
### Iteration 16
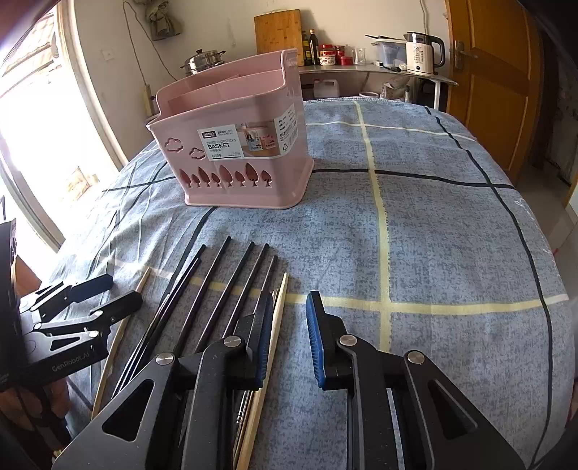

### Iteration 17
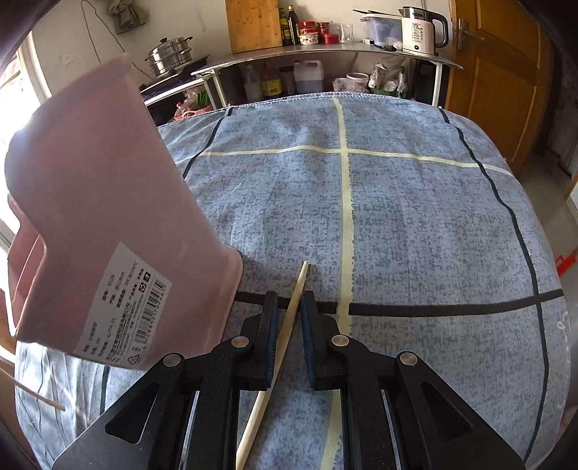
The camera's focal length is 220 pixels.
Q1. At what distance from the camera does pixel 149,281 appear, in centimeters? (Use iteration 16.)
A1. Roughly 17.8cm from the viewpoint.

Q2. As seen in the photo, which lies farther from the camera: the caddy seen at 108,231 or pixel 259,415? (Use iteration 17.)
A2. It would be pixel 259,415.


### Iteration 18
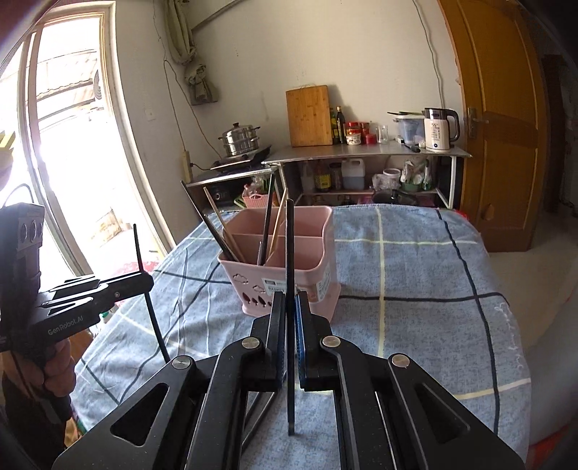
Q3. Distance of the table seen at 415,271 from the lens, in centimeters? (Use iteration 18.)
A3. Approximately 33.1cm.

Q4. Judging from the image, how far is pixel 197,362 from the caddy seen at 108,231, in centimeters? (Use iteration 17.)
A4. The distance is about 5.7cm.

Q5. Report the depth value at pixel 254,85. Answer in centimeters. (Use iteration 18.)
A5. Around 138.0cm.

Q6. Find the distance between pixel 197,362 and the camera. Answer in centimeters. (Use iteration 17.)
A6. 7.2cm.

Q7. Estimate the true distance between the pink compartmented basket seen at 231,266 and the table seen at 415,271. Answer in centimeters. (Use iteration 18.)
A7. Best guess: 29.5cm.

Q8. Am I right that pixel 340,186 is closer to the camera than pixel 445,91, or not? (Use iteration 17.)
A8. Yep

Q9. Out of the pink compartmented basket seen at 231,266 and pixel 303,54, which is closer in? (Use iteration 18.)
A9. Pretty sure it's the pink compartmented basket seen at 231,266.

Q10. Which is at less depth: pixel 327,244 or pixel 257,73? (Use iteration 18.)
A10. Pixel 327,244 is the nearer one.

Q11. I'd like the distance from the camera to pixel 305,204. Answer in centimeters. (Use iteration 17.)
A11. About 16.7cm.

